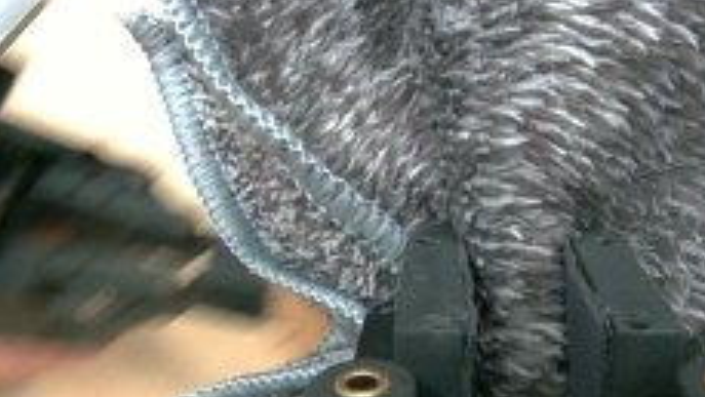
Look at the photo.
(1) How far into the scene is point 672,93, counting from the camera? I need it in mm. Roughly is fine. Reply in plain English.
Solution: I'd say 105 mm.
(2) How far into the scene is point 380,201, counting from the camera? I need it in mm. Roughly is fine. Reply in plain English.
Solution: I'd say 116 mm.
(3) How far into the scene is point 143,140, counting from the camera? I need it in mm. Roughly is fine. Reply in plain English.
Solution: I'd say 343 mm.
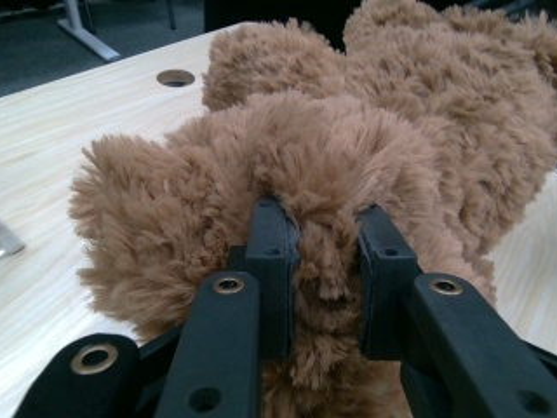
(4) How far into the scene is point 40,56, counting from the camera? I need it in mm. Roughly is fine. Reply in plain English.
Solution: I'd say 1757 mm.
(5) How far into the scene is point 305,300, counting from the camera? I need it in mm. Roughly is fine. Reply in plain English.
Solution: I'd say 90 mm.
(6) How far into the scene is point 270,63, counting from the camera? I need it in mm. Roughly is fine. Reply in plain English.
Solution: I'd say 192 mm.
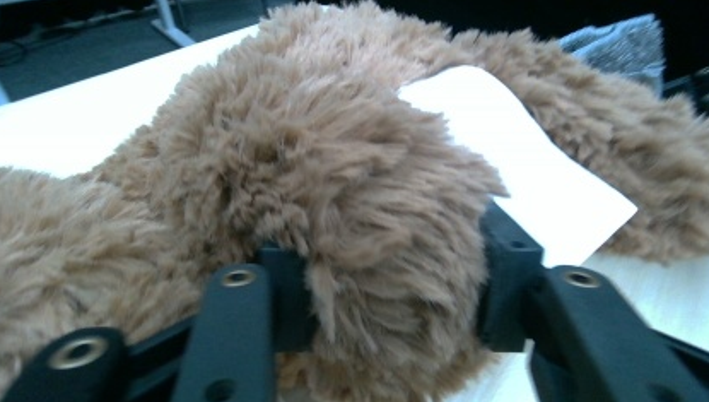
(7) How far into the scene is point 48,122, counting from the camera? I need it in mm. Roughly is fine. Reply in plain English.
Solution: I'd say 302 mm.
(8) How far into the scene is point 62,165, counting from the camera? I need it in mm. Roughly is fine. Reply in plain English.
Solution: I'd say 267 mm.
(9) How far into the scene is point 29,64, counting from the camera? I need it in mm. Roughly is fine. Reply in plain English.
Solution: I'd say 1568 mm.
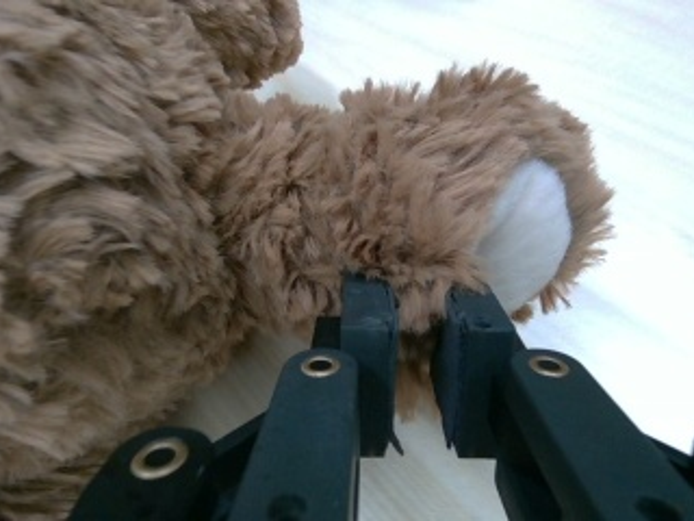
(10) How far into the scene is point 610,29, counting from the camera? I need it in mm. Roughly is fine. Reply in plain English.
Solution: I'd say 249 mm.
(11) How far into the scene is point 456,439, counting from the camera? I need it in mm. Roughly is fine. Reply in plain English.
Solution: I'd say 80 mm.
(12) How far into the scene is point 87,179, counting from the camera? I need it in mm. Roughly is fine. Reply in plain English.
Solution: I'd say 79 mm.
